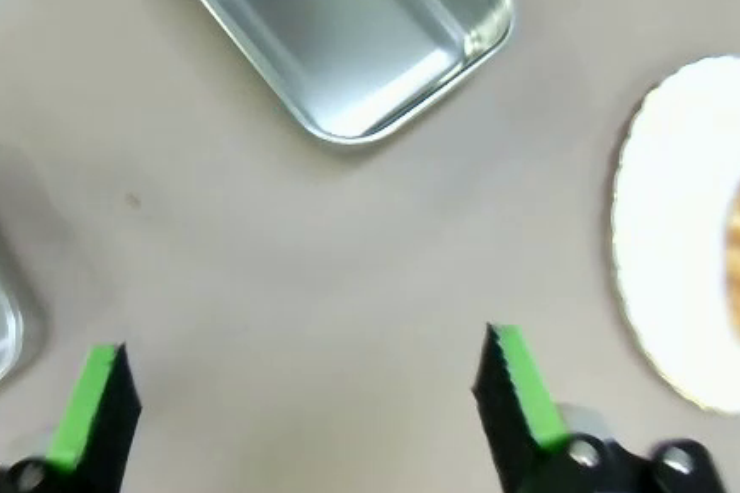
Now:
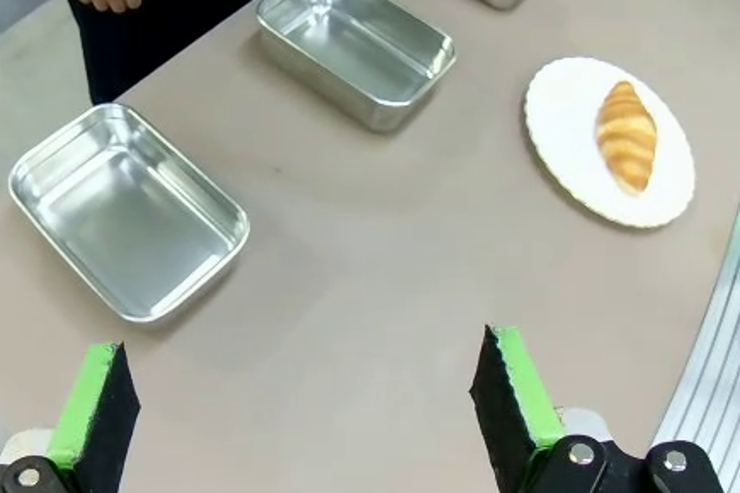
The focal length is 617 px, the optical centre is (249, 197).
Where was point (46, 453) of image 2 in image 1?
on the gripper
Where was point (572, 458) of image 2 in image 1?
on the gripper
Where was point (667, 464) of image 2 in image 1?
on the gripper
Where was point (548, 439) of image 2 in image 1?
on the gripper
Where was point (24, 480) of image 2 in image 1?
on the gripper
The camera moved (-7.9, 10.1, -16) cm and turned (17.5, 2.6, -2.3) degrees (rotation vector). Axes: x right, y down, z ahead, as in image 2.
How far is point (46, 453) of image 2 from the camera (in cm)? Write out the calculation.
Match in image 1: it moves with the camera, so can't triangulate
Depth by eye ~ 10.0 cm
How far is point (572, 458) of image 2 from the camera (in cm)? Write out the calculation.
Match in image 1: it moves with the camera, so can't triangulate
Depth by eye ~ 8.7 cm
